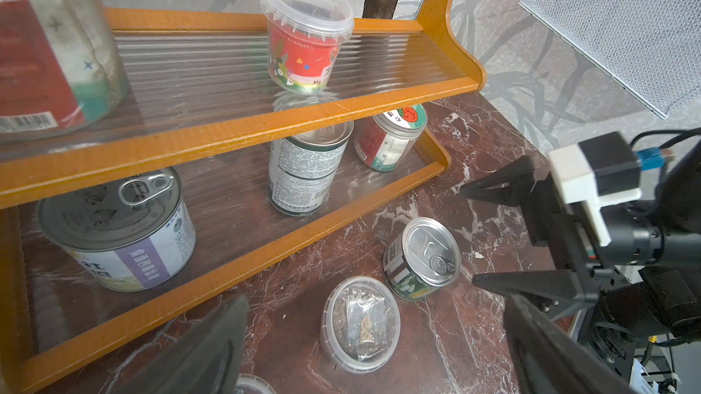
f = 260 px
The left/right displacement of the jar at (63, 79) relative to the tool tip is six inches to the left.
Relative to the camera, the jar at (63, 79) sits at a depth of five inches.
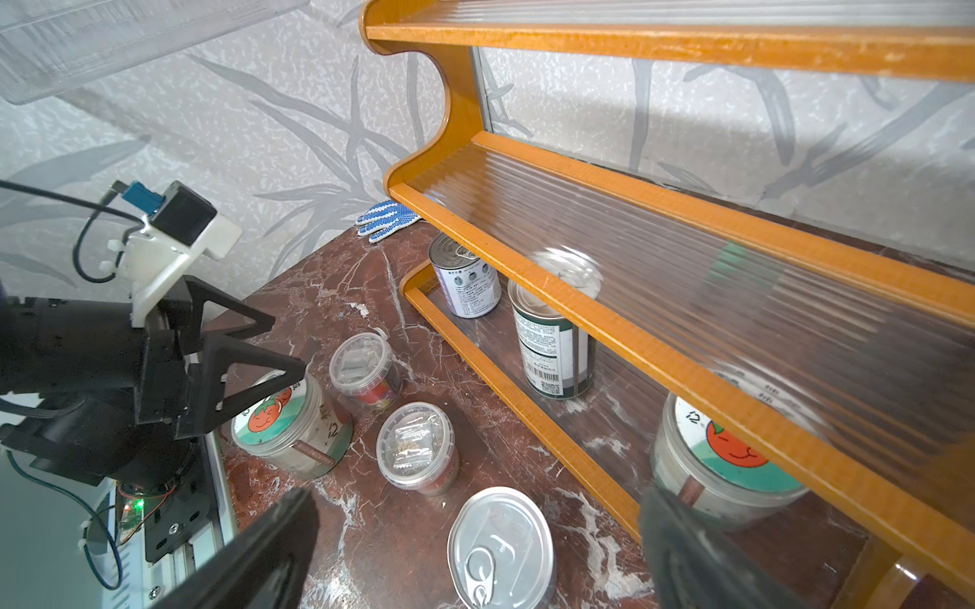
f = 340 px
Relative to the camera, the white-labelled tin at (468, 277) sits at a depth of sixteen inches.
